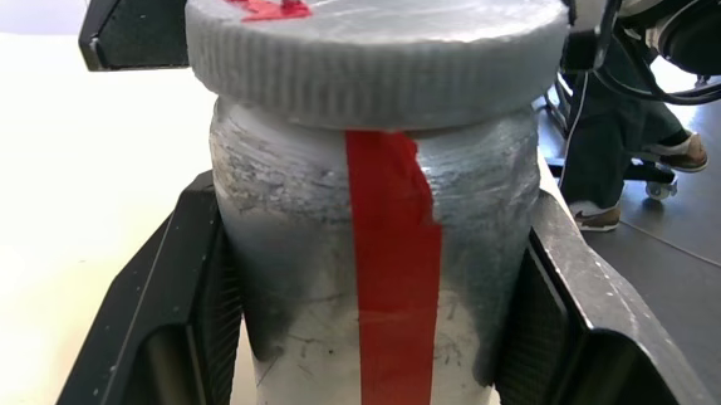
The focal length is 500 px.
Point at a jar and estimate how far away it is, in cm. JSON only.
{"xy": [376, 308], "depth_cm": 6.3}
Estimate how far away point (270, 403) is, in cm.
8.0
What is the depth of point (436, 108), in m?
0.054
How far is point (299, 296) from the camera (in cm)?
6.6
